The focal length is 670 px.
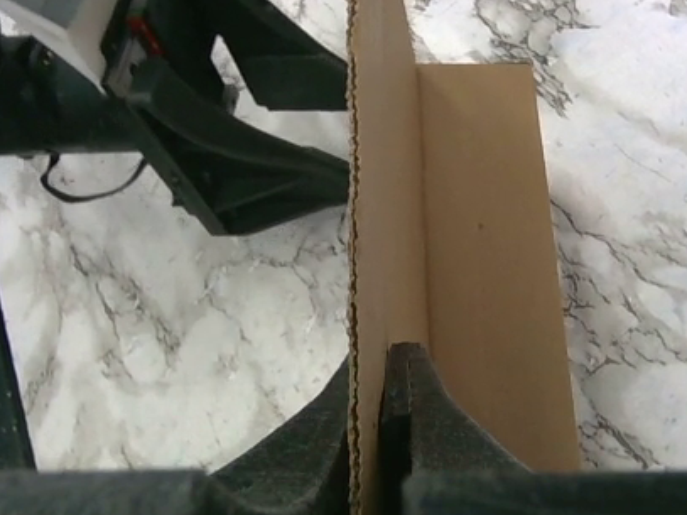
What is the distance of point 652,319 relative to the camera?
0.974 feet

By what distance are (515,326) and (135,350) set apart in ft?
0.926

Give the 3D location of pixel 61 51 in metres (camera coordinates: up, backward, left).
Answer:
(0.076, -0.259, 0.103)

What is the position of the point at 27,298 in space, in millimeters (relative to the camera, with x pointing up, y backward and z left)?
(-28, -475, 213)

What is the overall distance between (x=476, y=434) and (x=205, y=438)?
315mm

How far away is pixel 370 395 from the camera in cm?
10.0

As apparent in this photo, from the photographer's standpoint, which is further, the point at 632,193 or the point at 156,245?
the point at 156,245

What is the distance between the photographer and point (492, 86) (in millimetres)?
243

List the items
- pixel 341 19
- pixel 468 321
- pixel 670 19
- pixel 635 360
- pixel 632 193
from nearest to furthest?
1. pixel 468 321
2. pixel 635 360
3. pixel 632 193
4. pixel 670 19
5. pixel 341 19

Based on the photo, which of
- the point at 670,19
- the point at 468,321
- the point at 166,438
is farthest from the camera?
the point at 166,438

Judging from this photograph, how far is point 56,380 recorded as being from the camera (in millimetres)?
439

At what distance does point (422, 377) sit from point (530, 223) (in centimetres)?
11.9

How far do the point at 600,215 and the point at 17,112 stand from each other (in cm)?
27.9

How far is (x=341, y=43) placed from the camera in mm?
435

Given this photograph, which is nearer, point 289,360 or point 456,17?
point 289,360

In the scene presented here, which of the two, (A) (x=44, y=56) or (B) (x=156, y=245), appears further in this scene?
(B) (x=156, y=245)

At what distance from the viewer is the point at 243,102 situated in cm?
44.7

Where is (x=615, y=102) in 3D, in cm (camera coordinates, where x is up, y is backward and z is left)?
(8.3, -34.1, -14.5)

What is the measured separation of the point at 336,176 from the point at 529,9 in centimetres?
17.2

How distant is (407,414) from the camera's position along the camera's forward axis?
9.7cm

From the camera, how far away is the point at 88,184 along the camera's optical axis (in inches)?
19.24

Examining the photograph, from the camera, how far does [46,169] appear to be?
1.684ft

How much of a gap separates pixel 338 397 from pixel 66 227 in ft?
1.390
